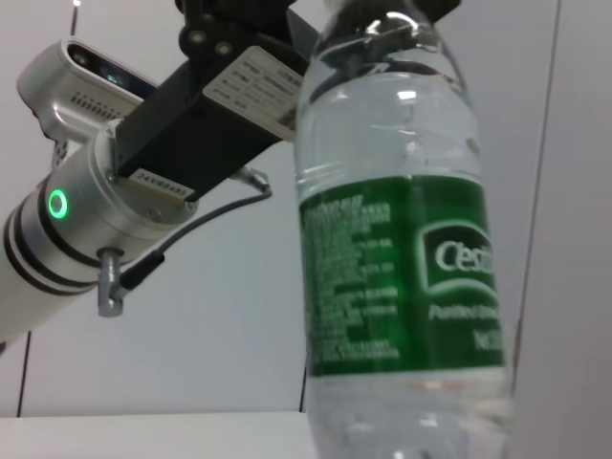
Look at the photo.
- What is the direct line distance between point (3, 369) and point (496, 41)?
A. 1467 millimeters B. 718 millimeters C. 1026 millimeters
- B
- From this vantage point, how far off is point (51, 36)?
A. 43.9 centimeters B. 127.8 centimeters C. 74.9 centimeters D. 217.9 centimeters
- C
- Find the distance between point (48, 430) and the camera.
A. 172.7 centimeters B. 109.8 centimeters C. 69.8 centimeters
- C
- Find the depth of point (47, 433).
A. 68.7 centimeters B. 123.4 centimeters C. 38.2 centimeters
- A
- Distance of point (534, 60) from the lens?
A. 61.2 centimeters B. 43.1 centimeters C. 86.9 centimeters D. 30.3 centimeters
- A
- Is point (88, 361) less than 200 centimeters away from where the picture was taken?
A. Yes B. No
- A
